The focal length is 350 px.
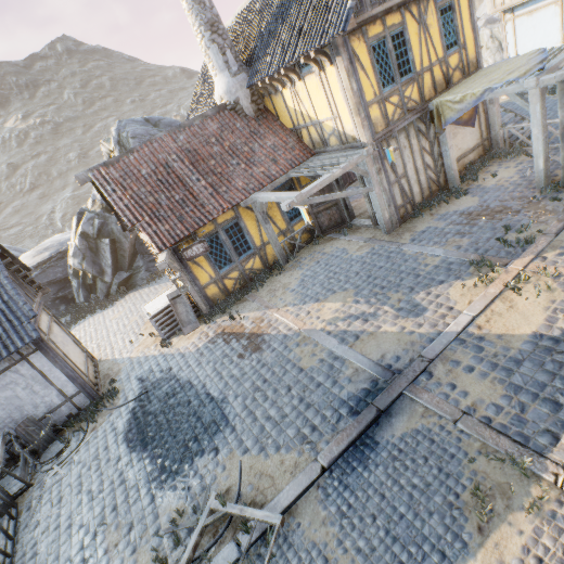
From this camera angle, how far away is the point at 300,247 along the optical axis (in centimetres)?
1365

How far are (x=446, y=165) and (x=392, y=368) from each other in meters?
8.35

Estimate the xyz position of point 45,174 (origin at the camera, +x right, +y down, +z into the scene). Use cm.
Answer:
(-4148, -1885, 6019)

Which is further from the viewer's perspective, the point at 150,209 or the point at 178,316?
the point at 178,316

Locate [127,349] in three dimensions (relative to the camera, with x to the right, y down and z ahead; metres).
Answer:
(-5.77, 2.54, 12.85)

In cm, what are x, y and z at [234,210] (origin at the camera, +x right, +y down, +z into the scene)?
(-163, -245, 1197)

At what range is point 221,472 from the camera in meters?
6.70

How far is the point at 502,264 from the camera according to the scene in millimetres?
8219

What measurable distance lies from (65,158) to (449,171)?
71487 mm

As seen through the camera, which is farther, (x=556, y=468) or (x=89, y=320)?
(x=89, y=320)

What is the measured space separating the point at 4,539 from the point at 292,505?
667cm

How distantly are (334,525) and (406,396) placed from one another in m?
2.49

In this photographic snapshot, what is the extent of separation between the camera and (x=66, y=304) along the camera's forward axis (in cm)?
2038

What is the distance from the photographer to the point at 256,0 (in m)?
14.0

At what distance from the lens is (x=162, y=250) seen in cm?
1061

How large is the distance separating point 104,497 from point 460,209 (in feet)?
40.3

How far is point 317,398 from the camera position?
723cm

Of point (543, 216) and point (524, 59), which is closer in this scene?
point (543, 216)

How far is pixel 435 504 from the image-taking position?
4854 mm

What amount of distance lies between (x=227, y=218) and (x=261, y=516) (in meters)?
8.85

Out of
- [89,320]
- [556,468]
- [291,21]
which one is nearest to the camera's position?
[556,468]

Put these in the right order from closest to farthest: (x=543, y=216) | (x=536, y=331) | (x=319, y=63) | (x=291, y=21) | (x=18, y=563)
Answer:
1. (x=536, y=331)
2. (x=18, y=563)
3. (x=543, y=216)
4. (x=319, y=63)
5. (x=291, y=21)

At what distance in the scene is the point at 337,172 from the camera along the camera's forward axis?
10072 millimetres
